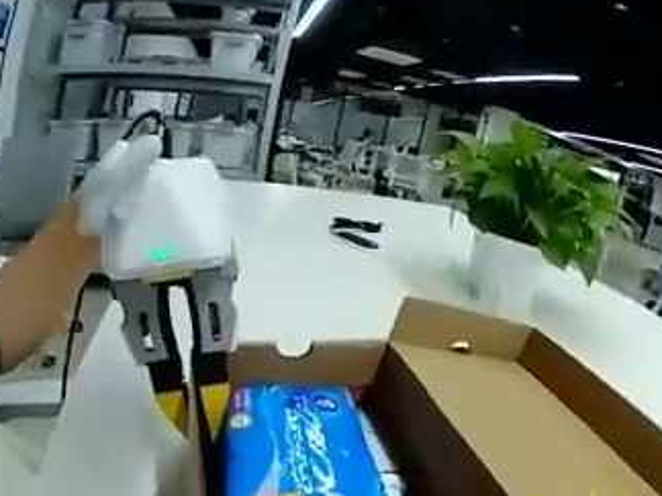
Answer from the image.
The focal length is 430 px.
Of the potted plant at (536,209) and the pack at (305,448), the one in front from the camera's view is the pack.
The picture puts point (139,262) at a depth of 7.8 in.
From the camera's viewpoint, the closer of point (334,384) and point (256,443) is point (256,443).
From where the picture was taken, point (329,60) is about 215.1 in away.
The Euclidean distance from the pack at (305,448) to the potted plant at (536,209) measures 22.5 in.
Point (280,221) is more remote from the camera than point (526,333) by 28.4 in.
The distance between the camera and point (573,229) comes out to 25.0 in.
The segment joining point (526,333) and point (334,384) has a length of 7.8 in.
